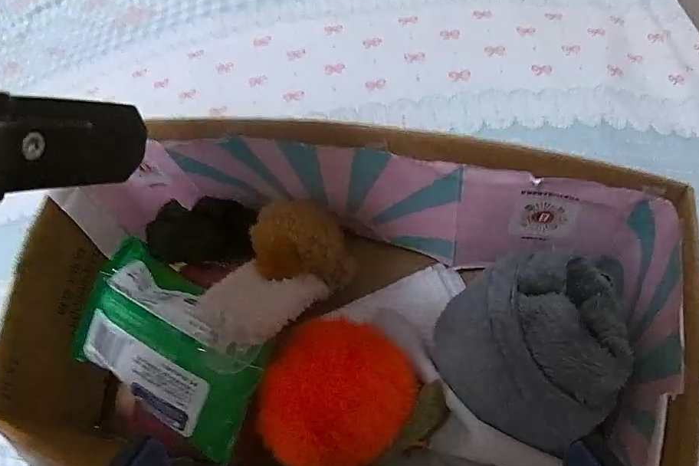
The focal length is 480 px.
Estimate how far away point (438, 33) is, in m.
0.31
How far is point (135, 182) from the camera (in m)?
0.25
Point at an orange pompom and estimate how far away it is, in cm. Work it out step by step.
Position in the image: (336, 392)
Edges: (273, 360), (395, 437)
Size in the image = √((395 − 273)² + (437 − 360)²) = 144 px
Actual size ≈ 5.5 cm
Depth = focal length × actual size ÷ size in the image = 480 × 5.5 ÷ 144 = 18.3 cm
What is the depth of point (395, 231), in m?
0.24
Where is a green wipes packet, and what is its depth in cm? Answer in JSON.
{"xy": [140, 330], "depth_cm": 18.9}
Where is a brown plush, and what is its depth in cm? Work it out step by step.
Position in the image: (298, 237)
Edges: (250, 233), (348, 250)
Size in the image = √((348 − 250)² + (250 − 233)²) = 99 px
Actual size ≈ 4.6 cm
Depth = focal length × actual size ÷ size in the image = 480 × 4.6 ÷ 99 = 22.3 cm
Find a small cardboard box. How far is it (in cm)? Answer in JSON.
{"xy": [51, 403], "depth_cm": 21.7}
